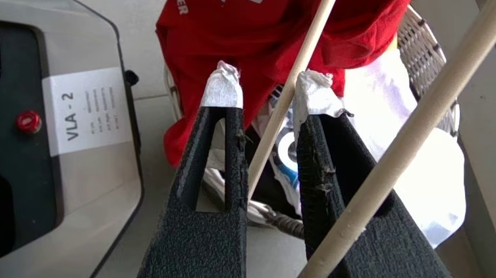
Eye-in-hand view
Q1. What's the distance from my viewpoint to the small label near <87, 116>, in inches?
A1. 21.1 inches from the camera.

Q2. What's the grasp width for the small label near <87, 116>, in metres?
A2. About 0.099 metres, judging by the image.

